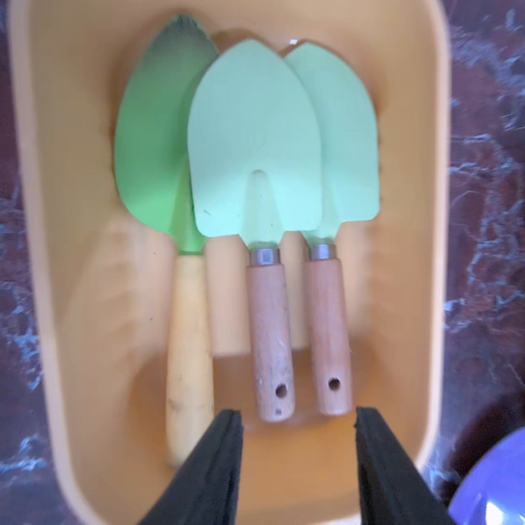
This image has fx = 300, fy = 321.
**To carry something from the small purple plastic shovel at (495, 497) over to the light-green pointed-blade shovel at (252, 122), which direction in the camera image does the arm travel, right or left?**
left

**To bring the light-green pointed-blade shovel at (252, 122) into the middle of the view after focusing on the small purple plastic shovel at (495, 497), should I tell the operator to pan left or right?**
left

